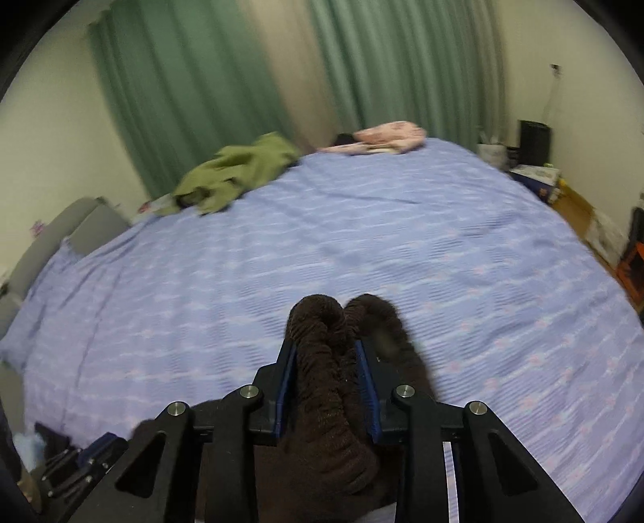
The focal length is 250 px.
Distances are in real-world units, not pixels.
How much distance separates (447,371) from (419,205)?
42.1 centimetres

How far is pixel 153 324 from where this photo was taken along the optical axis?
454mm

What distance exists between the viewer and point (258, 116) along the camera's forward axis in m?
1.52

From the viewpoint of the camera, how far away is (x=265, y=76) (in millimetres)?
1284

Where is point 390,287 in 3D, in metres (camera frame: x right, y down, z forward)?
(0.106, 0.017, 0.396)

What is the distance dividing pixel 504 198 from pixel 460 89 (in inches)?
64.34

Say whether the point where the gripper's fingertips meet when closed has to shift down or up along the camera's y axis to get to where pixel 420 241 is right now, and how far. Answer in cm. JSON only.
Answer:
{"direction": "up", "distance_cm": 10.7}

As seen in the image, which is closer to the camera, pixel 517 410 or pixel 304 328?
pixel 304 328

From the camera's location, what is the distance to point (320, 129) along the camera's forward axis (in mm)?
1614

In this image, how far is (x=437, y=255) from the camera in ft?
1.40

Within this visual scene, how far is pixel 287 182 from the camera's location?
0.84 meters

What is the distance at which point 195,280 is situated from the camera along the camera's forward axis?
0.53 meters

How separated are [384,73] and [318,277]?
1750 millimetres

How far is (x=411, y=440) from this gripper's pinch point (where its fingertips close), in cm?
8.0

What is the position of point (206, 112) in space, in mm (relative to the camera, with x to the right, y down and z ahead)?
(-909, -1262, 1423)

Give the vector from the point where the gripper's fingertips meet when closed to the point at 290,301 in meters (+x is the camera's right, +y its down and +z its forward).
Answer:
(-0.061, 0.005, 0.294)

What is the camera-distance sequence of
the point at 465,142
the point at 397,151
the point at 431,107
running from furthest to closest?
the point at 465,142
the point at 431,107
the point at 397,151

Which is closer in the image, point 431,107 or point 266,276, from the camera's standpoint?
point 266,276

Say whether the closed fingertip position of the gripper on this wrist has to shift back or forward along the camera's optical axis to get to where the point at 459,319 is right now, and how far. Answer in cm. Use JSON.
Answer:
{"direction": "forward", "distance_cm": 20.2}

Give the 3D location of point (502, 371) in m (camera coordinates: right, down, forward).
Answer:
(0.242, 0.129, 0.258)

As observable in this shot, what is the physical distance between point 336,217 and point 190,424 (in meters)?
0.58

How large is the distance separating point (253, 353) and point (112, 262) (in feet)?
2.95

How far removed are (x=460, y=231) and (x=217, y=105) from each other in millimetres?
1871

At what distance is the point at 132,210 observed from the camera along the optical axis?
165.9 cm

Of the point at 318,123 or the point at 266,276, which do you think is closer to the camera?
the point at 266,276

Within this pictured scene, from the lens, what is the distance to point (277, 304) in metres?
0.42

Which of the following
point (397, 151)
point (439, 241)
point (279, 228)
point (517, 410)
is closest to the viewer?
point (517, 410)
